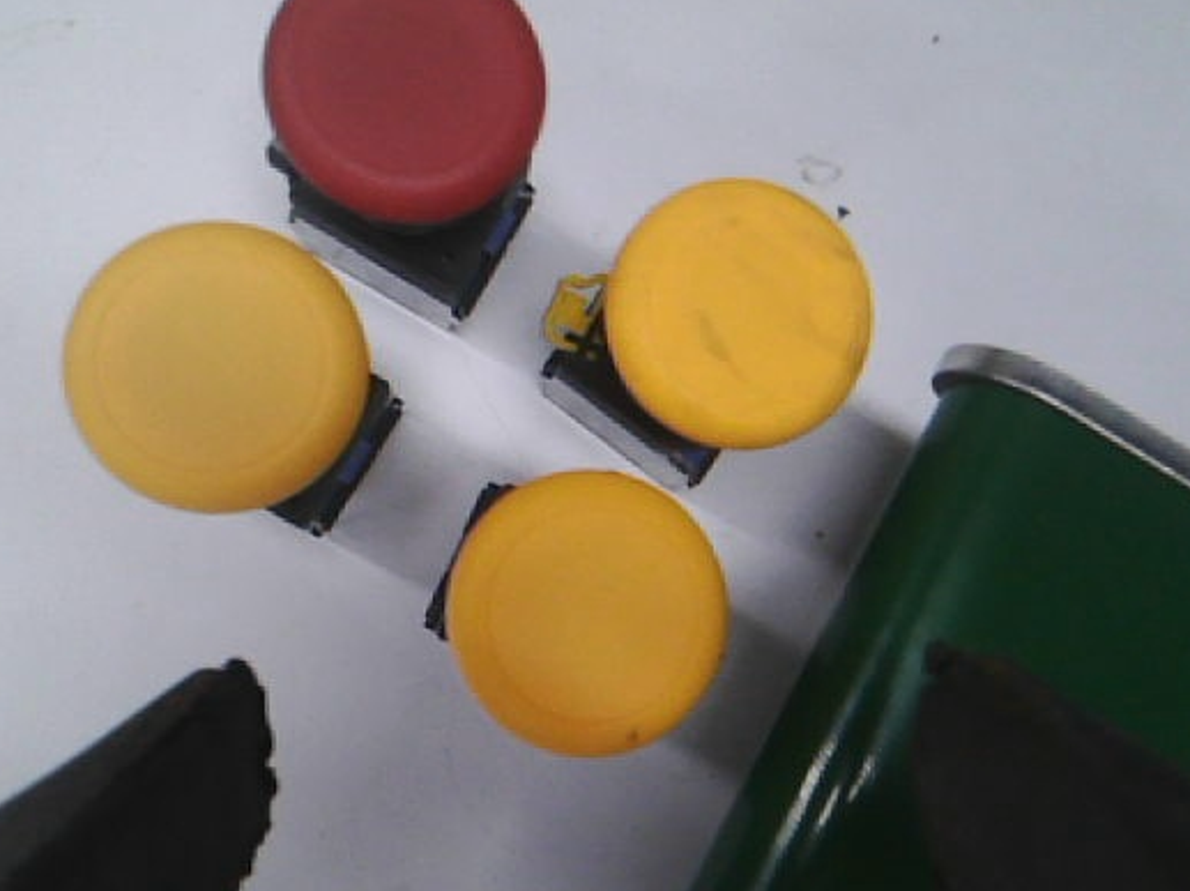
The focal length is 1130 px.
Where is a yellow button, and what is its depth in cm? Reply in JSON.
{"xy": [217, 355], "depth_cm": 14.6}
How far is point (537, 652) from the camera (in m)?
0.150
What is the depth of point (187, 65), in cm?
22.4
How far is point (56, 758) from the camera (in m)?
0.210
